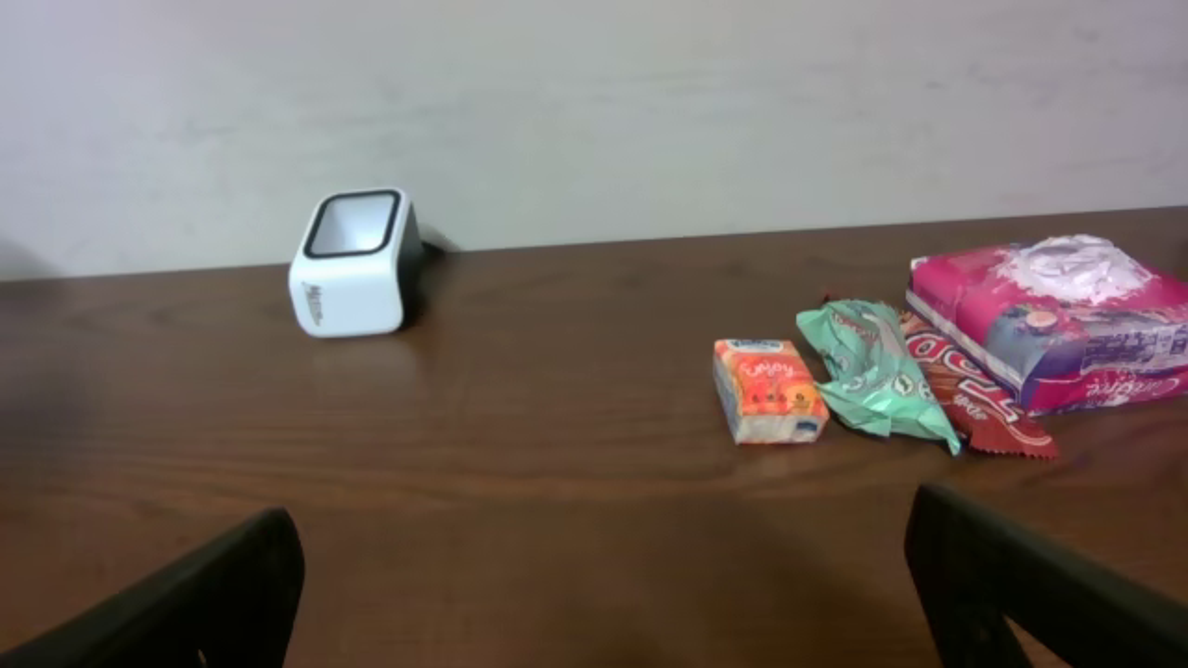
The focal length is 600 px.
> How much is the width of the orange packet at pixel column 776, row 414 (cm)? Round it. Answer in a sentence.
Measured across, the orange packet at pixel column 776, row 414 comes to 5 cm.
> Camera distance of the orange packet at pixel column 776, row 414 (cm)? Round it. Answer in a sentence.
The distance from the camera to the orange packet at pixel column 776, row 414 is 34 cm.
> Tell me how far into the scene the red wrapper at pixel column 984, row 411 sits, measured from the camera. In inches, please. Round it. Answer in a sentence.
In this image, the depth of the red wrapper at pixel column 984, row 411 is roughly 13 in.
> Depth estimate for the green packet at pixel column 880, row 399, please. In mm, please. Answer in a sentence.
The green packet at pixel column 880, row 399 has a depth from the camera of 332 mm.
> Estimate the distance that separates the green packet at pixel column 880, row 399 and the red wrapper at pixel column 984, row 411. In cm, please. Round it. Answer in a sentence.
The green packet at pixel column 880, row 399 and the red wrapper at pixel column 984, row 411 are 5 cm apart.
